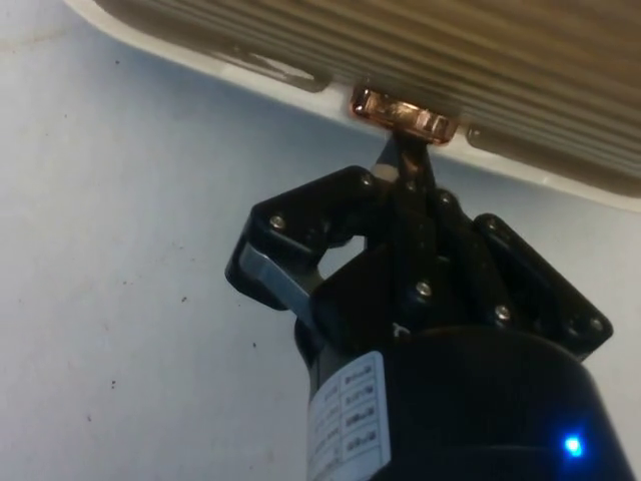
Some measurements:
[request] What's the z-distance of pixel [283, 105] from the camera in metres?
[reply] 0.38 metres
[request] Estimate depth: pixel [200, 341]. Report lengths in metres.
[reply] 0.42 metres
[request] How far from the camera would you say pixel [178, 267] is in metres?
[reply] 0.40 metres
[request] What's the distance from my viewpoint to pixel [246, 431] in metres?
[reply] 0.44 metres
